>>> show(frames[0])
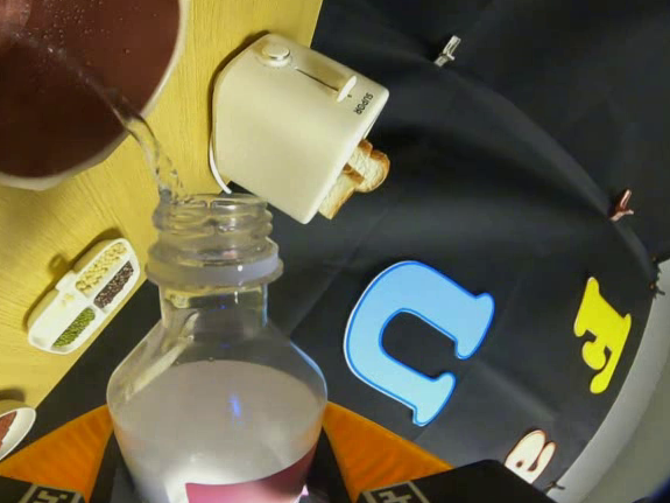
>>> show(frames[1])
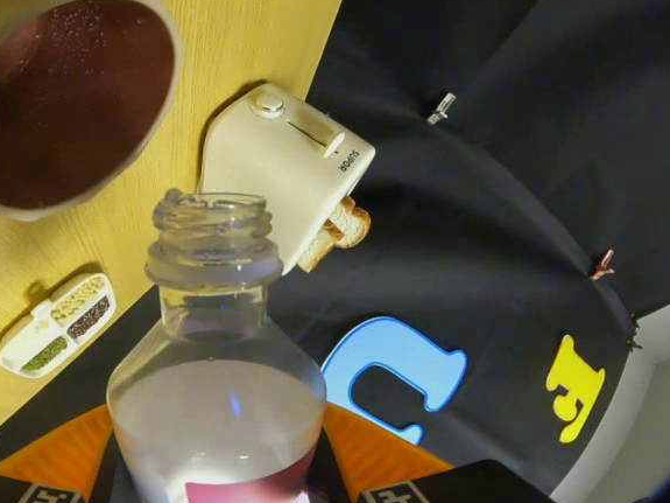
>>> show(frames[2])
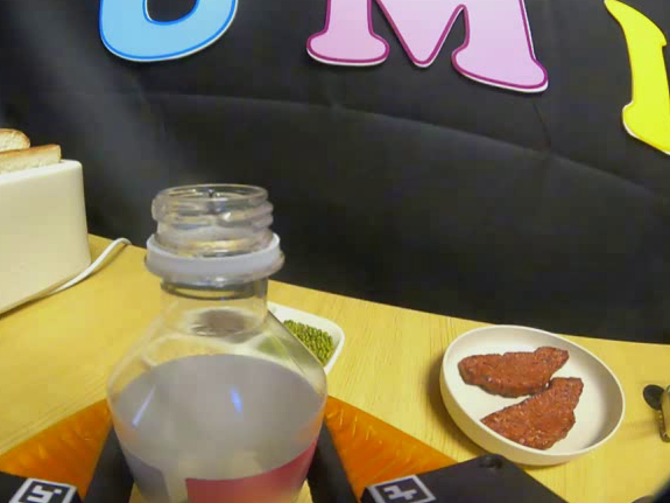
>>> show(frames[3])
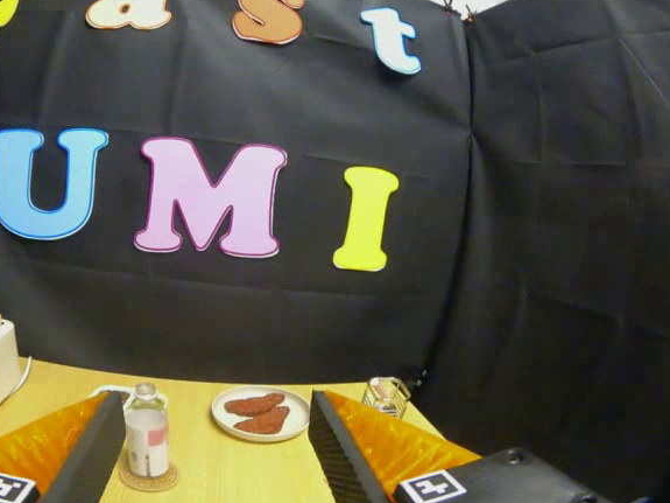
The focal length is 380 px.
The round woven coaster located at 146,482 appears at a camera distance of 383mm.
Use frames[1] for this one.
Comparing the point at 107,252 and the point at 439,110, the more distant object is the point at 439,110.
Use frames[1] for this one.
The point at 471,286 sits 865mm from the camera.
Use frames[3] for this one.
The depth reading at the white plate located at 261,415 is 633mm.
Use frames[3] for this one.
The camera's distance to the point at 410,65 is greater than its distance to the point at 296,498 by 586mm.
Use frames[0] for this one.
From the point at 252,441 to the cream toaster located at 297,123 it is 321mm.
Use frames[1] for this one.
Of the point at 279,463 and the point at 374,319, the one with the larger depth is the point at 374,319.
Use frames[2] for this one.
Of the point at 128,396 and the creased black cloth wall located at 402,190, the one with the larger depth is the creased black cloth wall located at 402,190.
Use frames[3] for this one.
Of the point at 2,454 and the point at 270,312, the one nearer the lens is the point at 2,454.
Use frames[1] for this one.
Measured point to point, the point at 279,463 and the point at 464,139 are 1042mm apart.
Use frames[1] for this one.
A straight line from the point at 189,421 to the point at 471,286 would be 867mm long.
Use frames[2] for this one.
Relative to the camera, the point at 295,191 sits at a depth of 520mm.
